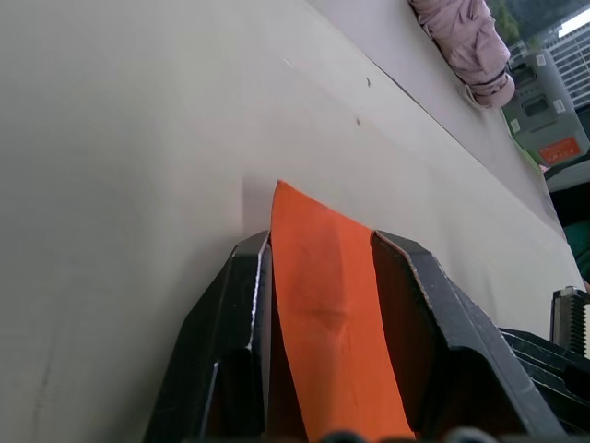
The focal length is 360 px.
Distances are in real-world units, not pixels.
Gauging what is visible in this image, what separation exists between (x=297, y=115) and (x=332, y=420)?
109mm

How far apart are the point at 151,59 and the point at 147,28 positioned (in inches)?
0.46

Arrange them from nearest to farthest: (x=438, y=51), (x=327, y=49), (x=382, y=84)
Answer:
(x=327, y=49) → (x=382, y=84) → (x=438, y=51)

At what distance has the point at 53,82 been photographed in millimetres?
82

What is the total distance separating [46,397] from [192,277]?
36mm

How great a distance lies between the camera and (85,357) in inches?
2.68

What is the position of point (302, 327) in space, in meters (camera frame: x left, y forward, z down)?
(-0.002, 0.097, 0.029)

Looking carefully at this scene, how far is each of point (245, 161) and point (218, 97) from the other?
0.023 metres

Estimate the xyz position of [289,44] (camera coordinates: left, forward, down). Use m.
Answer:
(0.003, 0.164, -0.079)

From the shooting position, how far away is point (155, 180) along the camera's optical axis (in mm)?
91

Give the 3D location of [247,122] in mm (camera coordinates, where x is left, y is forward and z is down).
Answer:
(16, 124, -33)

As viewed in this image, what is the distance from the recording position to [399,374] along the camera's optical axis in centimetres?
7.6

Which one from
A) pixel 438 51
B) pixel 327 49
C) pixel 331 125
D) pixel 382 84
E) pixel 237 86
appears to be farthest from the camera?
pixel 438 51

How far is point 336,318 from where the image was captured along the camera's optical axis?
0.107m

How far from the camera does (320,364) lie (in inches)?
3.74

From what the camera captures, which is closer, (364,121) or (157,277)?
(157,277)

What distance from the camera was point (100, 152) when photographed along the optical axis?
8.4cm

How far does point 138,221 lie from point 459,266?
18.5 cm

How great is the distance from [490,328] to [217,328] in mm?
47

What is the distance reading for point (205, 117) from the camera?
11.1 cm

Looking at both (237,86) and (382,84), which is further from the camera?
(382,84)

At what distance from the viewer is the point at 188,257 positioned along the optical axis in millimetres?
89

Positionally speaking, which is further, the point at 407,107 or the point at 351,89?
the point at 407,107
